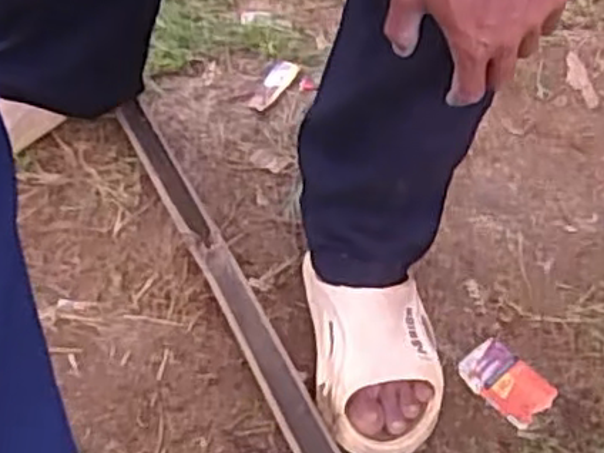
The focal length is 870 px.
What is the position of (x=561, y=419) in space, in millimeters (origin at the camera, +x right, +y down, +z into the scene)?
(249, 183, 830)

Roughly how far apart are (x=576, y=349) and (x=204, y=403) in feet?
1.234

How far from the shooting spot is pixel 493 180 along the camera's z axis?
3.486ft

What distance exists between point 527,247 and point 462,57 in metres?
0.481

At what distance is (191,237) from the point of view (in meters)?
0.918

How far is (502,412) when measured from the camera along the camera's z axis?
2.724 ft

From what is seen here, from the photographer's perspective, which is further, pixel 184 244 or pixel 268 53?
pixel 268 53

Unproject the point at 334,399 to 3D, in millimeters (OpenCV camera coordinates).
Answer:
(31, 154, 791)

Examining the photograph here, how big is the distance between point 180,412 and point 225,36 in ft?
1.931

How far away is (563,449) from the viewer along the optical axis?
81.1 cm

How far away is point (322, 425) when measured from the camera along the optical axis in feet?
2.581

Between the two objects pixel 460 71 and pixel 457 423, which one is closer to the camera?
pixel 460 71

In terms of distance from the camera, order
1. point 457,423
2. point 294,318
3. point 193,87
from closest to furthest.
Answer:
point 457,423, point 294,318, point 193,87

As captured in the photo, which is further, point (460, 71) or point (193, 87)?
point (193, 87)

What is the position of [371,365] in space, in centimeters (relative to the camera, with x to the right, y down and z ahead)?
(6.5, 12.6, 80.4)

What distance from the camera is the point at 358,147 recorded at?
73.1 centimetres

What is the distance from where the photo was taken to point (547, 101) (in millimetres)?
1165

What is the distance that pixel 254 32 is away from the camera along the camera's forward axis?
1.207m

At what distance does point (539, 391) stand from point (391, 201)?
0.249 meters

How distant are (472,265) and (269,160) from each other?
0.275 metres

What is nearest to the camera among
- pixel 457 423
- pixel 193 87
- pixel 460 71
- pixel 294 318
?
pixel 460 71

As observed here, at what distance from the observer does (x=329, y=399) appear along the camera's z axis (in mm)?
794

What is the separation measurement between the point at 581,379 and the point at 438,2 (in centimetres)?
49.8
